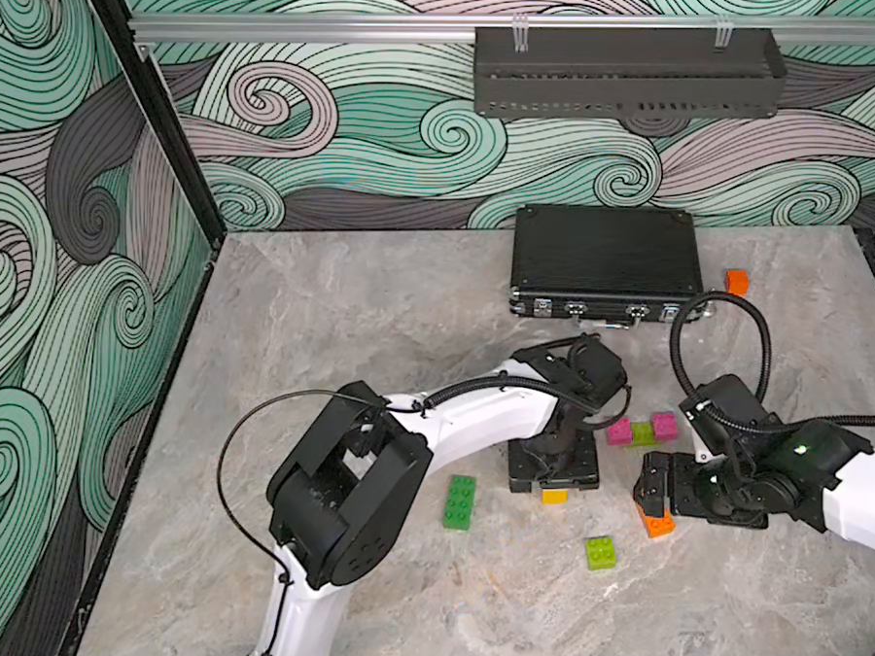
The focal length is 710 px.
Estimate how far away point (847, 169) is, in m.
1.186
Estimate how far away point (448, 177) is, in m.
1.176
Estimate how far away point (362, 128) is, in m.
1.128
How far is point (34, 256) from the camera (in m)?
0.820
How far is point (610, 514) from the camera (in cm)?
91.2
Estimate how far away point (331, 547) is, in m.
0.506
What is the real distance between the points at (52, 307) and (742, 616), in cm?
90.2
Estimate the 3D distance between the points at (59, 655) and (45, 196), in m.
0.551
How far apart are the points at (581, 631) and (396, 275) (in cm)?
62.8
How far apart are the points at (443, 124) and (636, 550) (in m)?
0.689
